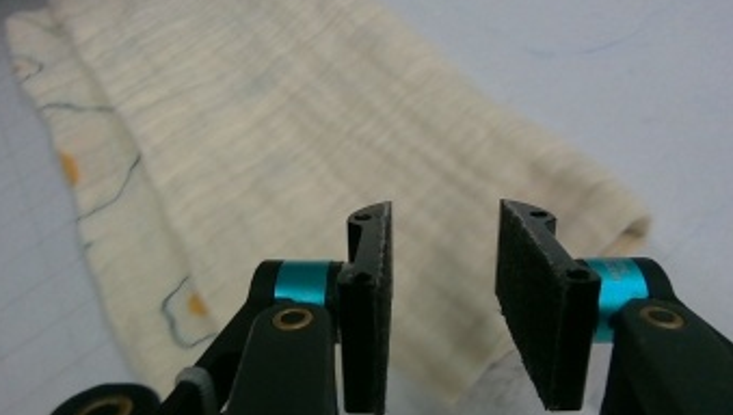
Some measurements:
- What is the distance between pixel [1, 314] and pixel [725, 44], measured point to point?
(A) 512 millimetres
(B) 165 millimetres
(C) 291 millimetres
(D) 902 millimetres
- C
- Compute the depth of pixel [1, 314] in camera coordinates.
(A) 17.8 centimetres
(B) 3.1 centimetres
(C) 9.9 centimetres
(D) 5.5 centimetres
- A
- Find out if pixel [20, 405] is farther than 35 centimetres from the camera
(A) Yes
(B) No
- B
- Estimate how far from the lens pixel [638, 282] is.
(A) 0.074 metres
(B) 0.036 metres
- A
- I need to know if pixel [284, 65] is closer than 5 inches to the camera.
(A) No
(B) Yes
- A
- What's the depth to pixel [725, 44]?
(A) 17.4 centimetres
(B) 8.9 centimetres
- A
